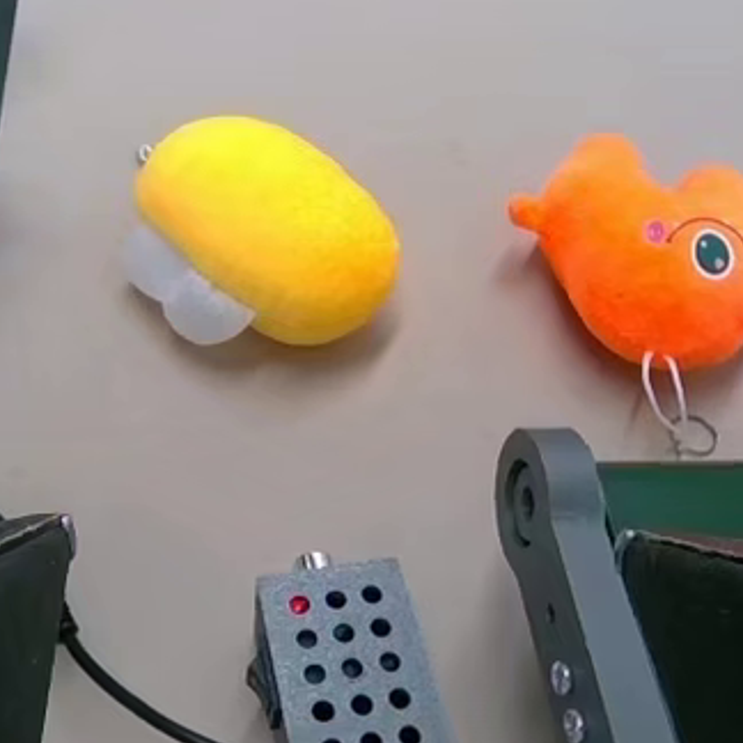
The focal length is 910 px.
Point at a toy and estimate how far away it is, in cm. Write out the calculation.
Location: (257, 225)
Edge pixels: (139, 228), (396, 234)
Size in pixels = √((396 - 139)² + (234 - 228)²) = 257 px
Real size ≈ 8.7 cm
Distance = focal length × real size / size in pixels = 910 × 8.7 / 257 = 30.8 cm
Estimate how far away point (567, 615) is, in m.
0.202
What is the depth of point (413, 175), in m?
0.372
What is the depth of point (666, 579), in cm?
9.2
